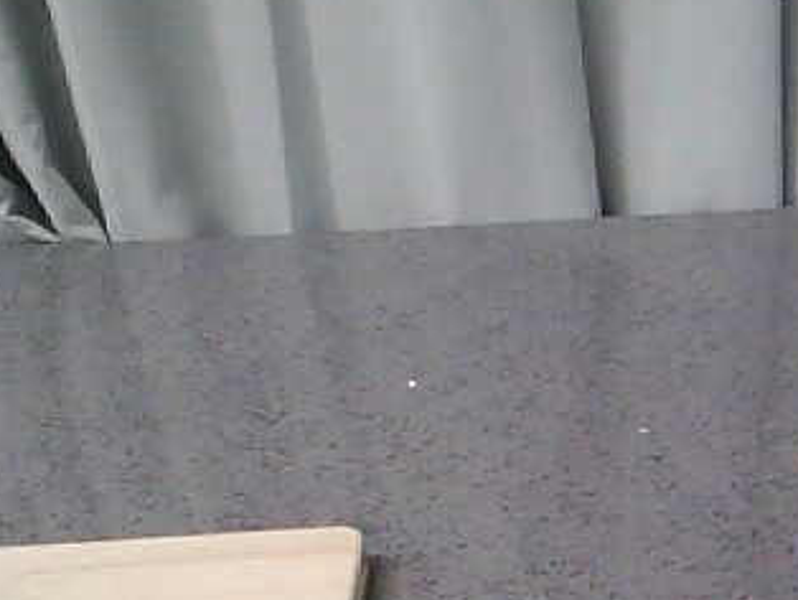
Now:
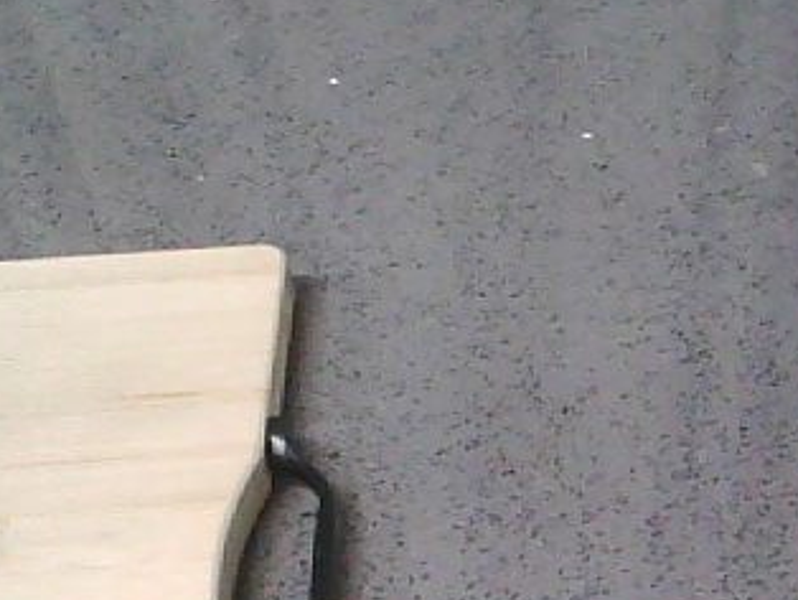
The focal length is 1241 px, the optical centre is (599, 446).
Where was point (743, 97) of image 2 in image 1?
[788, 398]
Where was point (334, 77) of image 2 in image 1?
[412, 380]
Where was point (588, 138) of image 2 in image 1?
[644, 433]
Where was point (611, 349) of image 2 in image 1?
out of view
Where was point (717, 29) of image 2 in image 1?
[763, 338]
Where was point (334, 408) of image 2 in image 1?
out of view
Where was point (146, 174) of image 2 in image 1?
[237, 464]
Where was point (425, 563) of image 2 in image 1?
out of view
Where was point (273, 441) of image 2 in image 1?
out of view
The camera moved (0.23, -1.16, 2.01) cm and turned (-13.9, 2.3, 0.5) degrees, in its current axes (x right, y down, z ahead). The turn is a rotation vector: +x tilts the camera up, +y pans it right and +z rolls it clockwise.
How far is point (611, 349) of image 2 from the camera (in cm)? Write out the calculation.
In image 1: out of view, so can't triangulate
Depth ≈ 42.7 cm
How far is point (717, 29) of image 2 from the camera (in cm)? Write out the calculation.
In image 1: (763, 338)
Lens distortion: small
Corrected for the turn = (763, 338) rotated by (13.9, -2.3, -0.5) degrees = (717, 22)
Parallax in y = 22 - 29 = -7 px, too small to triangulate
Depth ≈ 57.9 cm
